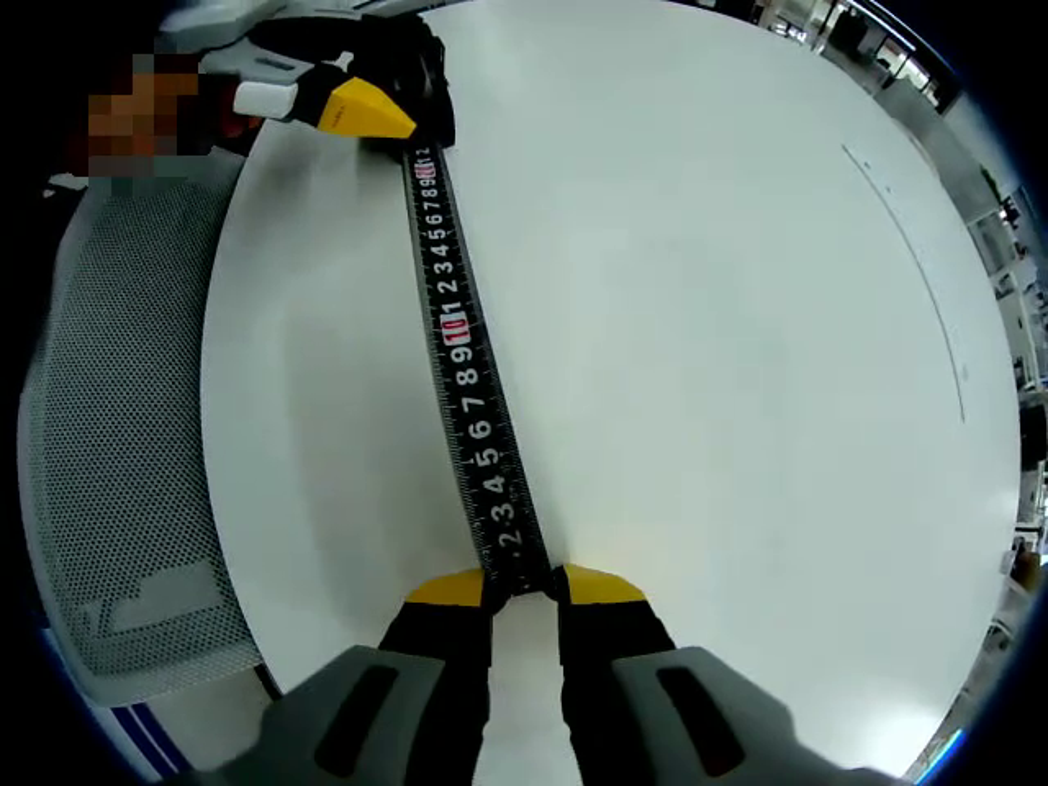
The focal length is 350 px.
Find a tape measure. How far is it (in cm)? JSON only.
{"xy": [478, 429], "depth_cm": 11.9}
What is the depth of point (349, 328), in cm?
14.3
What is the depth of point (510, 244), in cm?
14.4
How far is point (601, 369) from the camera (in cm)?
13.4
